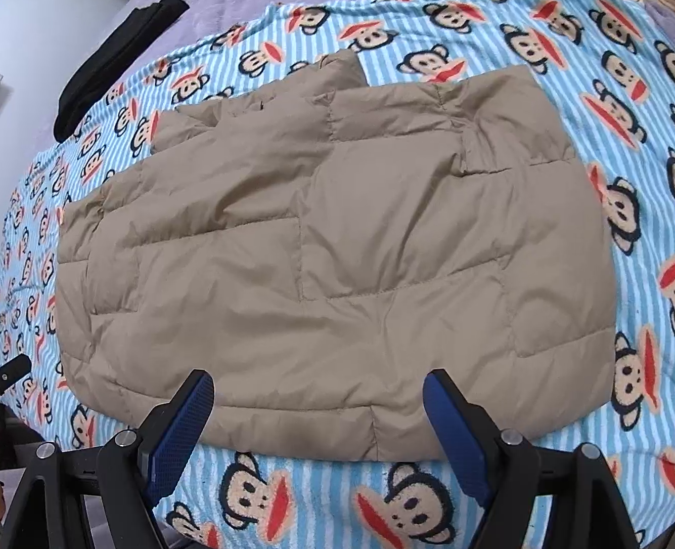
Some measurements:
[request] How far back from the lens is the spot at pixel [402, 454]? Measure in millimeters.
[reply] Maybe 153 mm.
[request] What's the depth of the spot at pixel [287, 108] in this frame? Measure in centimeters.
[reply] About 21.8 cm.
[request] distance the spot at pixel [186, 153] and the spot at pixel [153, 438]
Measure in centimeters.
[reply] It's about 24.3 cm.
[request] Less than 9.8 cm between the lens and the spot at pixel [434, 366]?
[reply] nope
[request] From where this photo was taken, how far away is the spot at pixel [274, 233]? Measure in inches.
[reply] Roughly 8.0 in from the viewpoint.
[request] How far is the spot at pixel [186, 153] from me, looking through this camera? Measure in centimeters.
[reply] It's roughly 23.5 cm from the lens.
